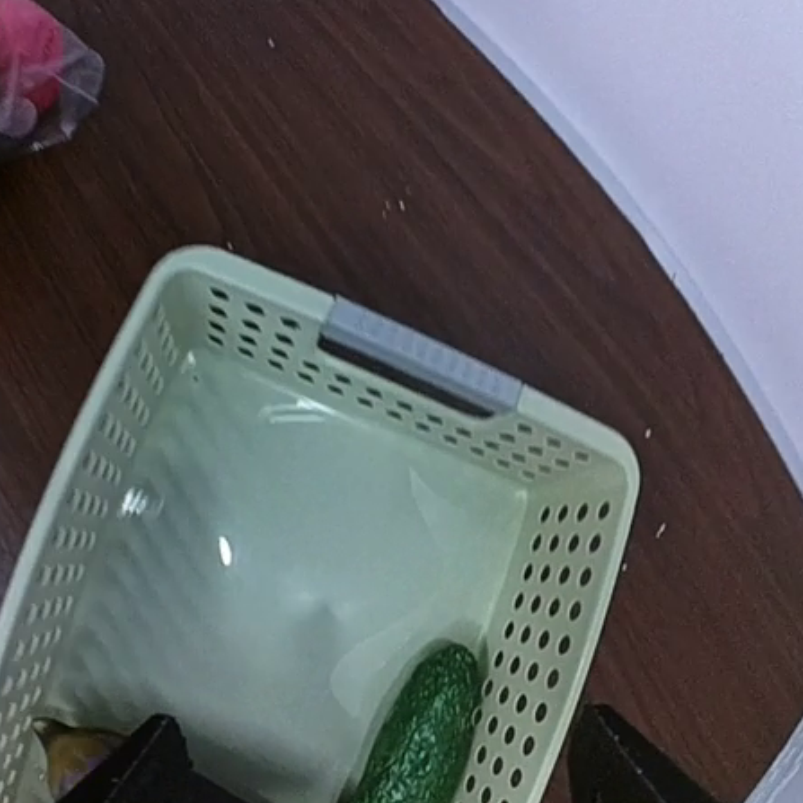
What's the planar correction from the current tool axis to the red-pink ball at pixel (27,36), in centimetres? Left: 18 centimetres; up: 17 centimetres.
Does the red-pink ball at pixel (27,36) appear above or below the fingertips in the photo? Above.
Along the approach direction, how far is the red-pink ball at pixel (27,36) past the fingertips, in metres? 0.23 metres.
